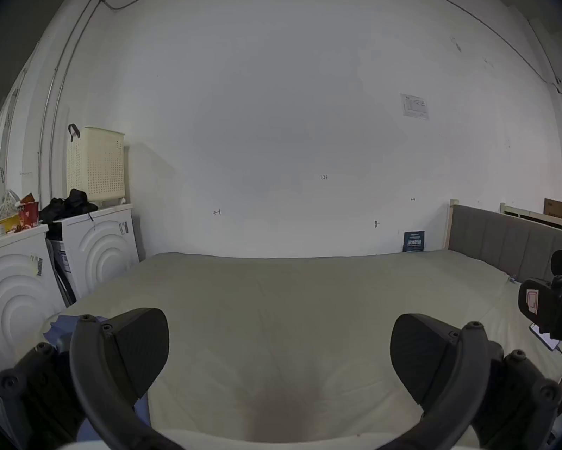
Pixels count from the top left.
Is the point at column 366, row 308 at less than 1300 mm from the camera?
yep
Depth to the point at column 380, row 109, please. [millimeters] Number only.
1001
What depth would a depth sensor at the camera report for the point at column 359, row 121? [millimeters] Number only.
1027
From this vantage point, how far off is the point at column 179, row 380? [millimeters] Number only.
324
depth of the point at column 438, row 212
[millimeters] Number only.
1108
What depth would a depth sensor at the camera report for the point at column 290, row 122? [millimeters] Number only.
1047
